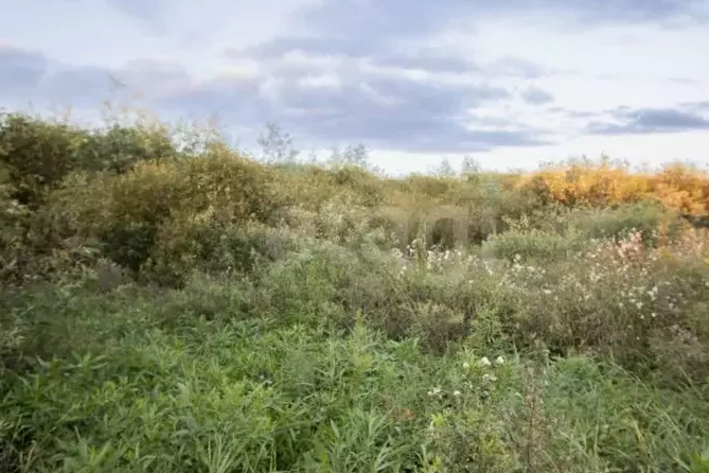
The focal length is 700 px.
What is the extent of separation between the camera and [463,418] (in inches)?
126

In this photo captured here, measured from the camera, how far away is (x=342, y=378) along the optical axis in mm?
3992

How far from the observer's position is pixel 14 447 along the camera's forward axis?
3196 millimetres

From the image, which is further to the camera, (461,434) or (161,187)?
(161,187)

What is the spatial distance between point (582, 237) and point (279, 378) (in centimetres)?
656

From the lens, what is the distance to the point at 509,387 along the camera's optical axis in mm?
3813

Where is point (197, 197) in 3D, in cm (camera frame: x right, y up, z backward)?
(-205, 51, -926)

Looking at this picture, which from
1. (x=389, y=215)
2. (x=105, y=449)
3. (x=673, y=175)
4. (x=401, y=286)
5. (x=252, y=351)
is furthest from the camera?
(x=673, y=175)

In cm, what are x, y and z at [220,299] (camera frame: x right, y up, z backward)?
(-111, -53, -589)

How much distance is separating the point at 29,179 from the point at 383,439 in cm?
751

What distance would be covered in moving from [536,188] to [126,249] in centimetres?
824

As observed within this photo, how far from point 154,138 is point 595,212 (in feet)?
23.9

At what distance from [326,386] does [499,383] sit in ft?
3.18

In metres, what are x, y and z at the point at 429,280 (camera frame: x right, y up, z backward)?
(0.68, -0.40, -6.26)

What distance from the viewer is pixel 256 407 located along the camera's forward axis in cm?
340

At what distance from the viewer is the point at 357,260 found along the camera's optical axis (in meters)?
6.99

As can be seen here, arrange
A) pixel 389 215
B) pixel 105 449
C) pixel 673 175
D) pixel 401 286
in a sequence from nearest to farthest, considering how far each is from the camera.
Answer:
pixel 105 449 → pixel 401 286 → pixel 389 215 → pixel 673 175

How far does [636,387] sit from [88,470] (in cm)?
306

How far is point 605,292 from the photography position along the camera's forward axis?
566cm

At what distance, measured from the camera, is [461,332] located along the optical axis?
5366 millimetres

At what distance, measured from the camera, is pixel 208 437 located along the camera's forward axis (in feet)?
10.3

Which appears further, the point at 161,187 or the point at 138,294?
the point at 161,187
